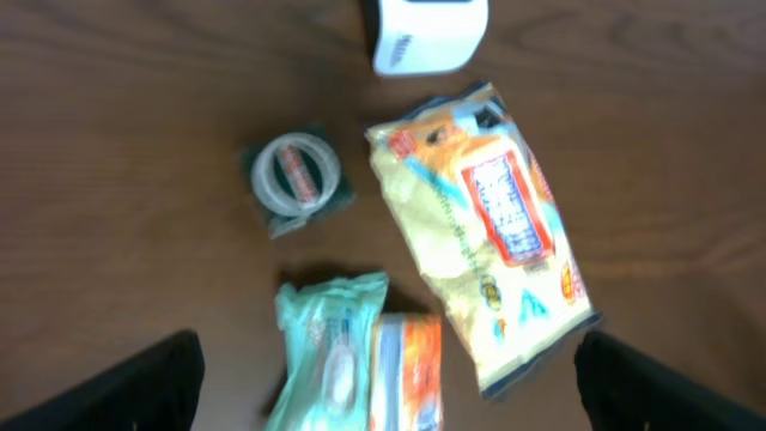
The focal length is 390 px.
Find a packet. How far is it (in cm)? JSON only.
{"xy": [467, 192], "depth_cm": 29.5}
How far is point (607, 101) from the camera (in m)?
0.40
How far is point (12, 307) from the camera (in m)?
0.23
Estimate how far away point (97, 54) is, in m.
0.27
